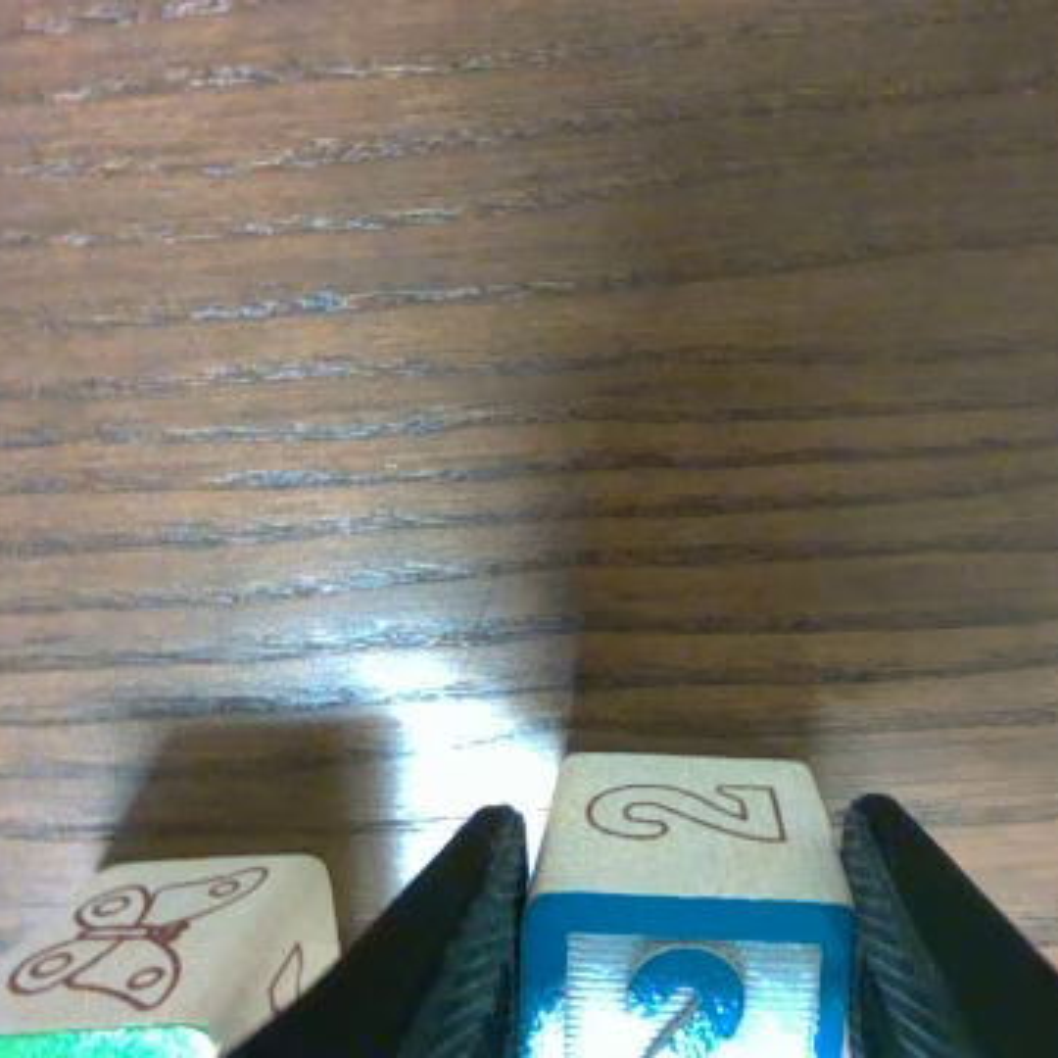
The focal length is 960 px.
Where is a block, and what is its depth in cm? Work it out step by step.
Pixel: (689, 921)
Opposite edges: (527, 906), (850, 906)
Size in the image = 850 - 527 = 323 px
True size ~ 2.7 cm
Depth = focal length * true size / size in the image = 960 * 2.7 / 323 = 8.0 cm
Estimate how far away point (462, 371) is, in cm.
10.6
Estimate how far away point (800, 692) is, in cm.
11.2
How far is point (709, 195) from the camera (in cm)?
10.3
